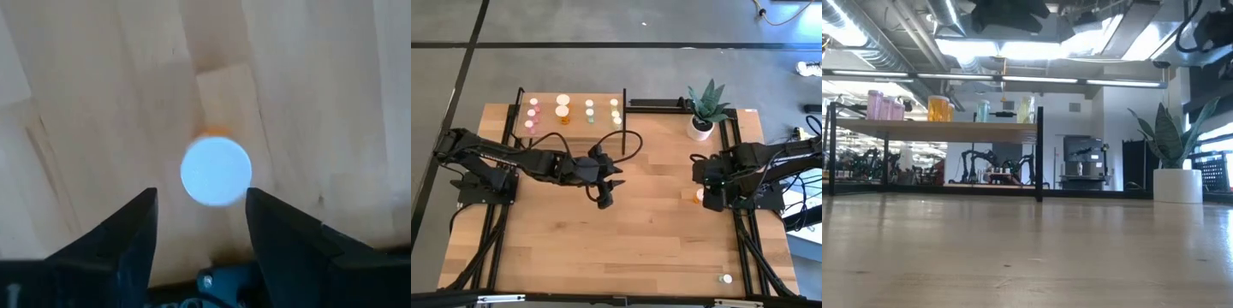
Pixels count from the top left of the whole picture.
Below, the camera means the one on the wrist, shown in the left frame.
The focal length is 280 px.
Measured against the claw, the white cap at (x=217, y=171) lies right.
